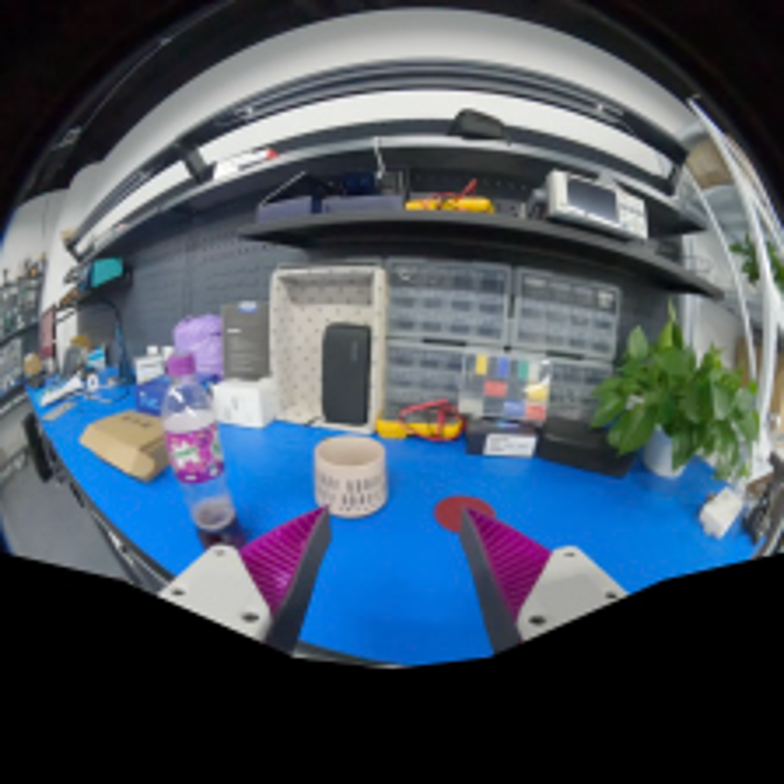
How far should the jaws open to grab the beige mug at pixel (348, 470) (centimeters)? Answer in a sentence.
The true width of the beige mug at pixel (348, 470) is 9 centimeters.

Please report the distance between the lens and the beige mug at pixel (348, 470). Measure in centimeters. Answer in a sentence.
The distance between the lens and the beige mug at pixel (348, 470) is 36 centimeters.

